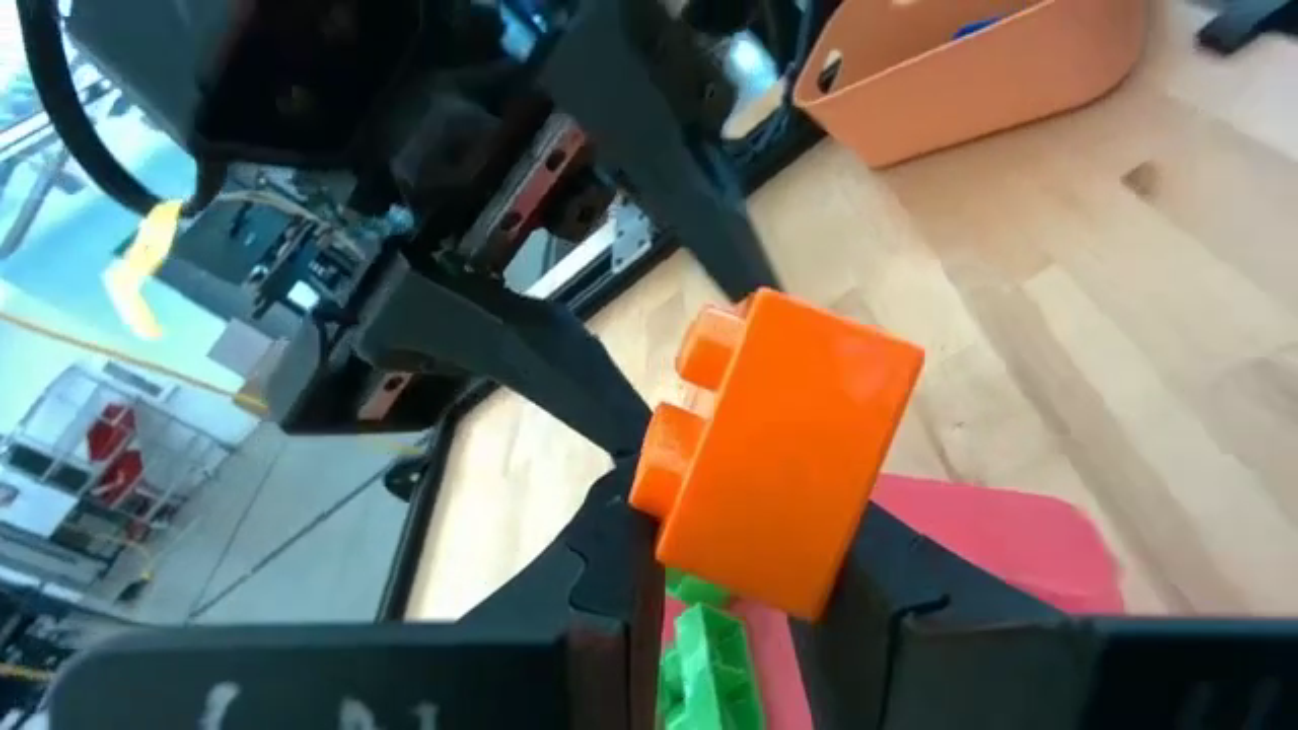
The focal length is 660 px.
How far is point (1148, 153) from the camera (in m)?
0.333
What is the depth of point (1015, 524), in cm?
22.6
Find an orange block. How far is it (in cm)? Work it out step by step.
Pixel: (771, 548)
Edges: (710, 581), (820, 311)
Span in the image = sqrt((820 - 710)^2 + (581 - 311)^2) = 292 px
Physical span ≈ 3.2 cm
Distance = focal length * physical span / span in the image = 660 * 3.2 / 292 = 7.2 cm
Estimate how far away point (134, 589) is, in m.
4.390
